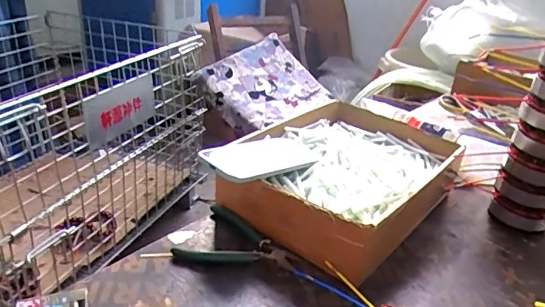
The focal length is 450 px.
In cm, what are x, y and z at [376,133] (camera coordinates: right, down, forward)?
(17.4, -3.3, 75.9)

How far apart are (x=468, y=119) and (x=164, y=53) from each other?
82.6 cm

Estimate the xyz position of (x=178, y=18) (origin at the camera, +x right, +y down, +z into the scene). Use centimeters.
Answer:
(-40.3, -57.6, 193.6)

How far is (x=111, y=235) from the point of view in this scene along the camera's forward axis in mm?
1227

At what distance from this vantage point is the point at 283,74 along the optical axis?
1.42m

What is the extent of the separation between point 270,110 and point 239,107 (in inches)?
3.53

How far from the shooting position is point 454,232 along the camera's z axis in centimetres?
65.7

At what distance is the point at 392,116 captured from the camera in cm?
78.3

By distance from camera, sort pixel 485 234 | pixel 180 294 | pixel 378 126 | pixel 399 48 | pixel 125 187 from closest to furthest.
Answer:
1. pixel 180 294
2. pixel 485 234
3. pixel 378 126
4. pixel 125 187
5. pixel 399 48

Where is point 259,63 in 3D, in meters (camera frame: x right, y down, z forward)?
(-0.039, -0.281, 1.413)

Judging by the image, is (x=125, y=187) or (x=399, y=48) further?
(x=399, y=48)

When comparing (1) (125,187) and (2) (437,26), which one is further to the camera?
(2) (437,26)

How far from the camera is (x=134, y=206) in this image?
128.1 cm

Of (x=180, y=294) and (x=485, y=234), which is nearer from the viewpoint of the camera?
(x=180, y=294)

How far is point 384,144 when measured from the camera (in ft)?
2.42

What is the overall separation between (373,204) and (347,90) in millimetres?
1633

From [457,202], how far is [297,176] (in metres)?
0.29

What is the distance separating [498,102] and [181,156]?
0.94m

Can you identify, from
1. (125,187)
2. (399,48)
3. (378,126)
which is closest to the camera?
(378,126)

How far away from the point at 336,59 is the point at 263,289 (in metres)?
1.88

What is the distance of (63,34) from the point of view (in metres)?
1.87

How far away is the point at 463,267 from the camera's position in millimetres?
579

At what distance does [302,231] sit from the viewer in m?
0.55
